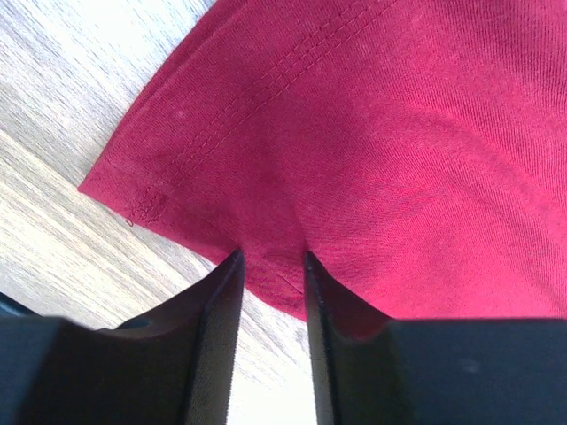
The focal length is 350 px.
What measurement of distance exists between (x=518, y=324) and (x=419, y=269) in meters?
0.134

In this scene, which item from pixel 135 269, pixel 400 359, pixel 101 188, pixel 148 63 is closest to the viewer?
pixel 400 359

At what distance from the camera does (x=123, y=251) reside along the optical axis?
0.499ft

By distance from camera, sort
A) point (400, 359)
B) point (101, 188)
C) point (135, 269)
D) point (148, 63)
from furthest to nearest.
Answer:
point (135, 269), point (101, 188), point (148, 63), point (400, 359)

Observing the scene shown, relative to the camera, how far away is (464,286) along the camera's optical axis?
170 mm

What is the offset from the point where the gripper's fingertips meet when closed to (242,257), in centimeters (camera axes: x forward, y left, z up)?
(-0.1, 1.2, 0.2)

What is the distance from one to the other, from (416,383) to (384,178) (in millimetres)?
104

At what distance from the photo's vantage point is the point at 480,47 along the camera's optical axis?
10.1cm

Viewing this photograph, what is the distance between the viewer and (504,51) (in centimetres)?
10.2

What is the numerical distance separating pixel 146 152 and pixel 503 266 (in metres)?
0.163

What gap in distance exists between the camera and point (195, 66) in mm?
104

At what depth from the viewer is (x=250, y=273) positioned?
0.157 metres

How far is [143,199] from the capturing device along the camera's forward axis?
13.1 centimetres

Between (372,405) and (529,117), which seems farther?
(529,117)

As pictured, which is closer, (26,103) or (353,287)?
(26,103)

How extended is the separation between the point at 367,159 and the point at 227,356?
8.2cm

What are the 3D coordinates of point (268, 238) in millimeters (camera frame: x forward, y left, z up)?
(145, 7, -9)

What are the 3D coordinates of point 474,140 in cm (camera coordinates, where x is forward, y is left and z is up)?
(11.9, -6.5, 2.7)

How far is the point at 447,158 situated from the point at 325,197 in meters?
0.046

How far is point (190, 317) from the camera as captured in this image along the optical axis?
0.081 metres

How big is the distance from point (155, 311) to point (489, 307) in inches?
6.77

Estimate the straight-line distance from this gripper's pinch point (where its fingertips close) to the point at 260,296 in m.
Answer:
0.027

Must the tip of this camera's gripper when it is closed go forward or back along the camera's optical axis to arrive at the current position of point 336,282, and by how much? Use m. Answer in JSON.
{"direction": "back", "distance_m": 0.042}

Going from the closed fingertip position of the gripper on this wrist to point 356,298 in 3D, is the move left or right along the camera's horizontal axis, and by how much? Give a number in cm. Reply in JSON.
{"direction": "right", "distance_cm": 2.6}

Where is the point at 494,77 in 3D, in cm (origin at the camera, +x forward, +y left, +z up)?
(10.6, -6.5, 4.3)

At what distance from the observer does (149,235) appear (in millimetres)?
147

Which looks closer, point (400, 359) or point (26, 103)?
point (400, 359)
